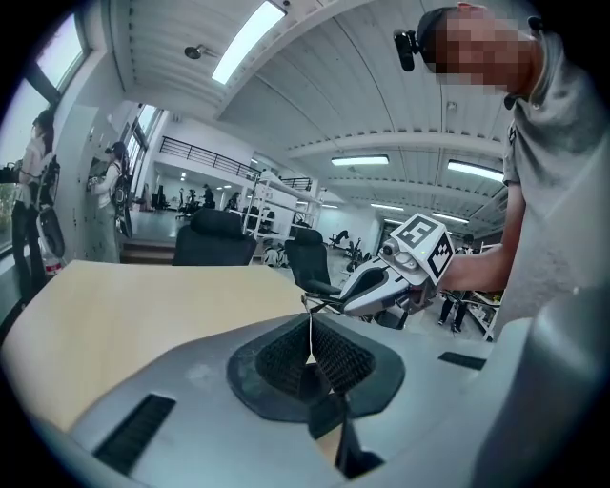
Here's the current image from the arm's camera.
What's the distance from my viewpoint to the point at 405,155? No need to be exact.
7 feet
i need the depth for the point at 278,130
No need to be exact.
8 feet
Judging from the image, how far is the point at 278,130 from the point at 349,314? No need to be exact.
11 feet
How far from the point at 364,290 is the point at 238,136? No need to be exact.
12 feet
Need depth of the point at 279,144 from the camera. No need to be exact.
10 feet
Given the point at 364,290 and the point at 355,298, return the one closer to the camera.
the point at 355,298
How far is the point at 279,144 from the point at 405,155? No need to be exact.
9 feet
